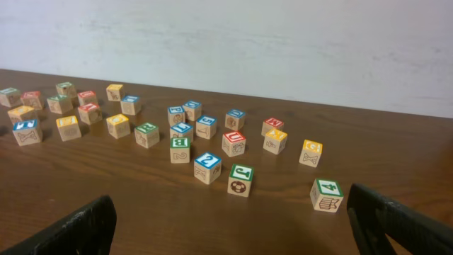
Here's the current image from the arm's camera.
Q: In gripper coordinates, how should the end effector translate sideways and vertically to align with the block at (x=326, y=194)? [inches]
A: Right: 5.1 in / down: 5.1 in.
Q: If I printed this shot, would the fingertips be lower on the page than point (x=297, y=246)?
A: No.
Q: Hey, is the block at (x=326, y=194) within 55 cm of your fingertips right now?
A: Yes.
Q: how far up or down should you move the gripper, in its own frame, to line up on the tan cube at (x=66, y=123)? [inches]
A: Down: 3.4 in.
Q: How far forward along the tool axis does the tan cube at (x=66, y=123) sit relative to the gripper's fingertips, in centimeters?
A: Approx. 28.2 cm.
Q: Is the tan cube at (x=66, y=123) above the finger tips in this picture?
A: Yes.
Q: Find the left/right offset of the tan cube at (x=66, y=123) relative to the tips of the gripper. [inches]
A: Left: 10.7 in.
